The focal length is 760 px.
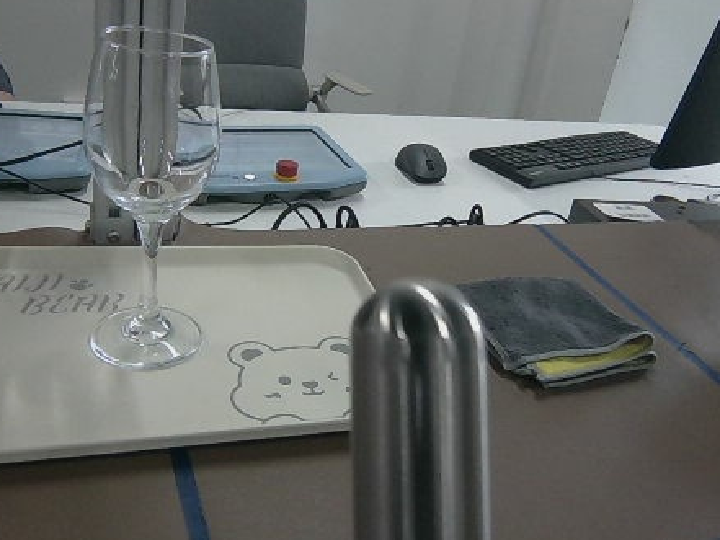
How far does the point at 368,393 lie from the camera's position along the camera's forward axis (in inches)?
3.85

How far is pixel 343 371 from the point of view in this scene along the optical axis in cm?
50.5

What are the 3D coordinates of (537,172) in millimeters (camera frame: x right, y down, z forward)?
(286, -158, 1212)

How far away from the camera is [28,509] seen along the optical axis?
370 mm

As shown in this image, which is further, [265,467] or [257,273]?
[257,273]

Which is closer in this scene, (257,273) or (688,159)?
(257,273)

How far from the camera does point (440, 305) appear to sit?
0.098m

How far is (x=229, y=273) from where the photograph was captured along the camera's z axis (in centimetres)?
60.0

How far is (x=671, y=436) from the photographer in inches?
19.58

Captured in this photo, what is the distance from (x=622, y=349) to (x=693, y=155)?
48.7cm

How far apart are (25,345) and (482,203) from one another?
2.462ft

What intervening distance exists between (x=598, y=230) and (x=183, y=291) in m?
0.452

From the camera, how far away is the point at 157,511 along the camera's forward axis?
38.1cm

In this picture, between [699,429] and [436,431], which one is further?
[699,429]

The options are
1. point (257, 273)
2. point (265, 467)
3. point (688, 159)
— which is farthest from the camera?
point (688, 159)

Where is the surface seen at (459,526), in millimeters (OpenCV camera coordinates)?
(12, 31, 94)

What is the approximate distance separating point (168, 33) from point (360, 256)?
28.0 cm

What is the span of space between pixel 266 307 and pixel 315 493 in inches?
7.35

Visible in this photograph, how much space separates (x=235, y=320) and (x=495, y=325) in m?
0.190

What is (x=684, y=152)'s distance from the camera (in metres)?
0.922

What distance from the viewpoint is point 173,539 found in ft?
1.205

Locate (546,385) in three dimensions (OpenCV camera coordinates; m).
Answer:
(0.127, 0.079, 0.522)

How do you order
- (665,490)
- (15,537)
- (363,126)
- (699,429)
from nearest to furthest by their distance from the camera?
(15,537)
(665,490)
(699,429)
(363,126)
